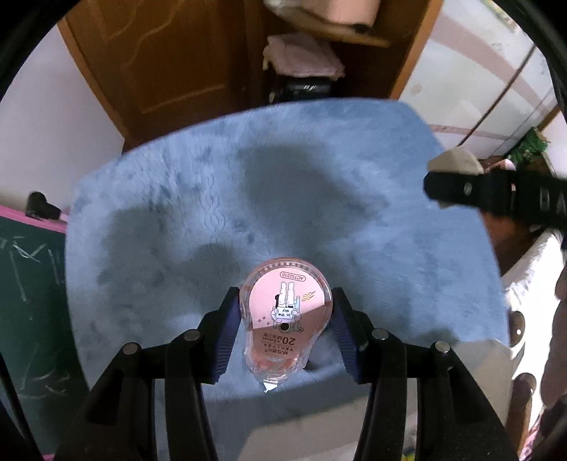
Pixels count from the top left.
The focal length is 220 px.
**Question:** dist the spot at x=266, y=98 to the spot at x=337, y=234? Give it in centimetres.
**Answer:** 120.3 centimetres.

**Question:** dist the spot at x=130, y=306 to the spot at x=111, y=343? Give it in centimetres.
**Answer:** 6.4 centimetres.

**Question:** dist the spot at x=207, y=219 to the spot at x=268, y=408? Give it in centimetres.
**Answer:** 21.8 centimetres.

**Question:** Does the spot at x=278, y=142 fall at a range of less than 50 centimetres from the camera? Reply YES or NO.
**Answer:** YES.

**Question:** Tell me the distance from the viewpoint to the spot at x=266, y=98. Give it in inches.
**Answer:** 43.3 inches.

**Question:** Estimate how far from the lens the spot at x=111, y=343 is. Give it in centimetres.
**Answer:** 18.3 centimetres.

